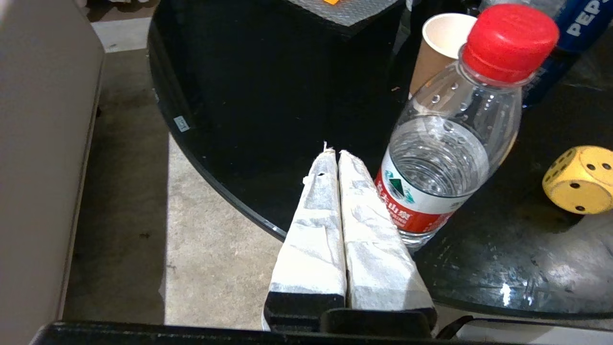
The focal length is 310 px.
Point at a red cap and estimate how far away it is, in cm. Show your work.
Pixel: (511, 43)
Endpoints: (474, 25), (544, 60)
Size in pixels = √((544 − 474)² + (60 − 25)²) = 78 px
Real size ≈ 3.2 cm
Distance from the camera = focal length × real size ÷ size in pixels = 310 × 3.2 ÷ 78 = 12.7 cm
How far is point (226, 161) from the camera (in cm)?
34.4
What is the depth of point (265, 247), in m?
0.740
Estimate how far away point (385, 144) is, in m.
0.363
